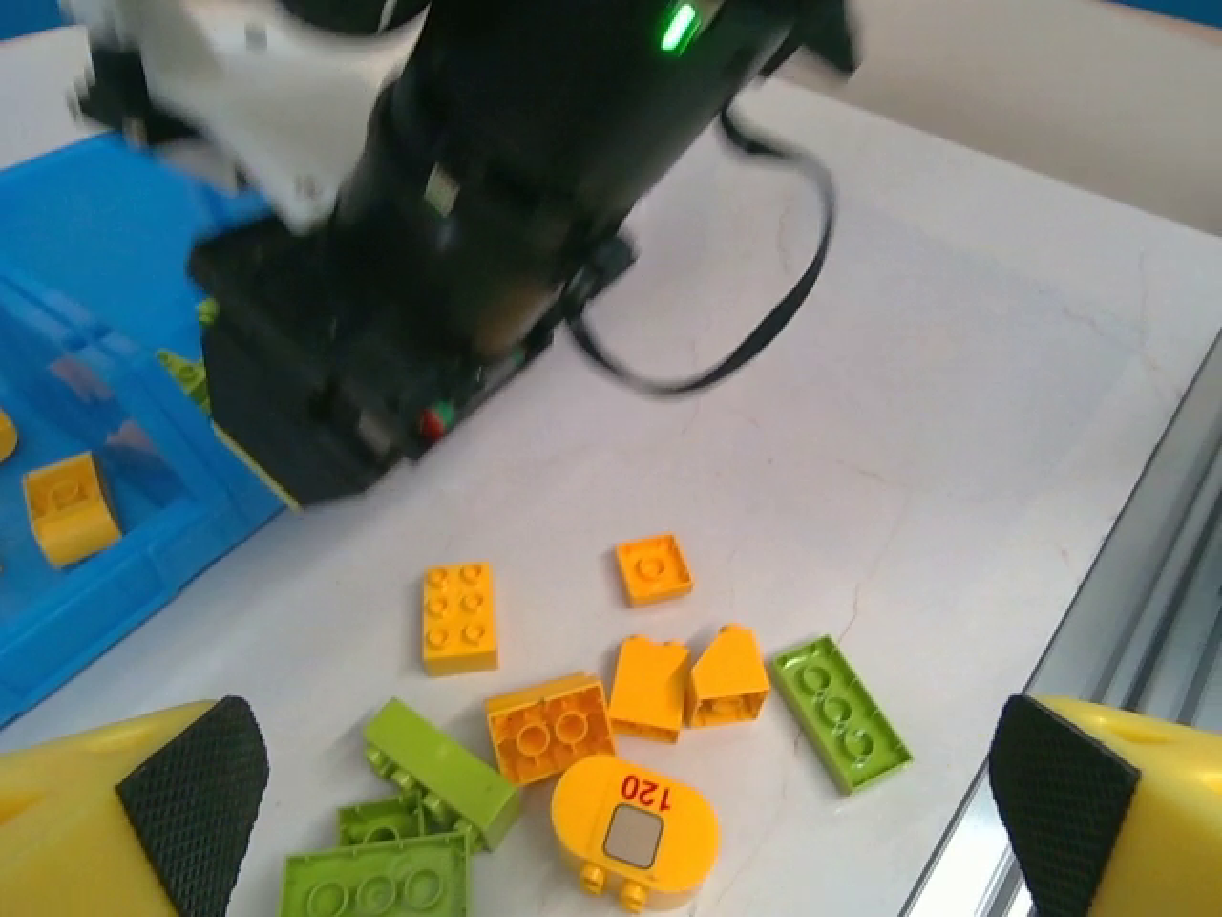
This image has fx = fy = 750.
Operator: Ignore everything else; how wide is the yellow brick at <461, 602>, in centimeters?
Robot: About 3.2 centimeters, judging by the image.
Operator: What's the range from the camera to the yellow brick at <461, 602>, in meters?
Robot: Depth: 0.345 meters.
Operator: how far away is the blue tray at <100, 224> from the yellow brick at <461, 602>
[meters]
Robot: I get 0.337 meters.
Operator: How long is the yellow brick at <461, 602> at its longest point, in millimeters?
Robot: 49 millimeters end to end.
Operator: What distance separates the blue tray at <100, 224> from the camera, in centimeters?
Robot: Roughly 45.2 centimeters.
